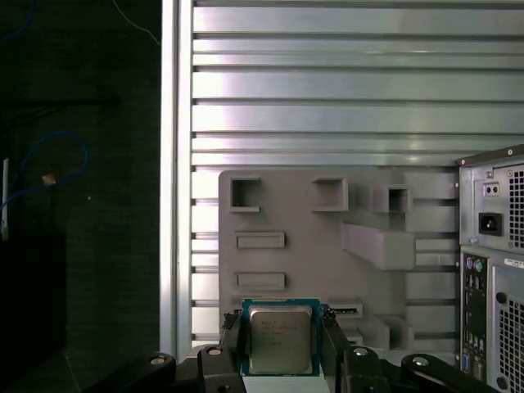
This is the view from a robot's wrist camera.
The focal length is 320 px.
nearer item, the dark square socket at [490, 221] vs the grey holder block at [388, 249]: grey holder block
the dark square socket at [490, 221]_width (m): 0.025
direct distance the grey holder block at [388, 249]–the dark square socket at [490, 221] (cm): 18.5
